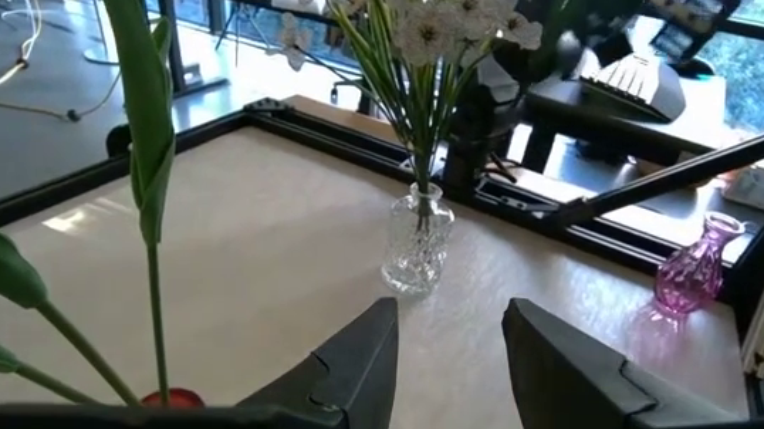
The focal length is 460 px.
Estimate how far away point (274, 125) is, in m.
0.736
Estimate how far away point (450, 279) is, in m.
0.510
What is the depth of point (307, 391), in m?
0.064
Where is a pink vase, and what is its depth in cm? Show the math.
Location: (689, 273)
Edges: (664, 308), (739, 221)
Span in pixels = sqrt((739 - 664)^2 + (308 - 221)^2) = 115 px
Actual span: about 11.7 cm
Distance = focal length * actual span / span in pixels = 460 * 11.7 / 115 = 46.8 cm
